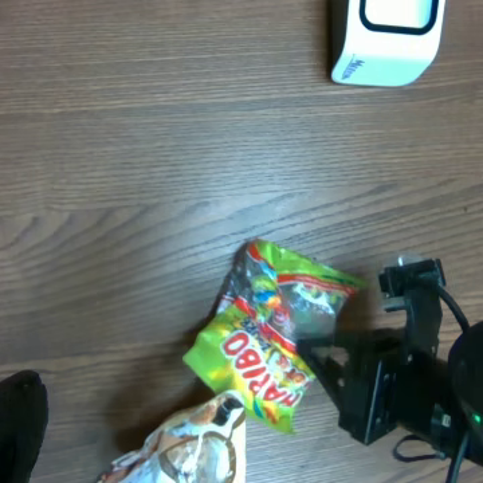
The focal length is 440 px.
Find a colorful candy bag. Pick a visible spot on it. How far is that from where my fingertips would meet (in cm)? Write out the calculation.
Where the fingertips would meet: at (266, 397), depth ≈ 9.5 cm
Colorful candy bag: at (287, 294), depth ≈ 38.0 cm
Forward = object depth − fingertip depth = 38.0 − 9.5 = 28.5 cm
Right of the fingertips ≈ 1.6 cm
Down from the fingertips ≈ 1.1 cm
Total distance = √(forward² + right² + down²) = √(28.5² + 1.6² + 1.1²) = 28.6 cm
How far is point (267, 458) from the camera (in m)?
0.406
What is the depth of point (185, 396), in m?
0.395
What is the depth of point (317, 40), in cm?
43.3
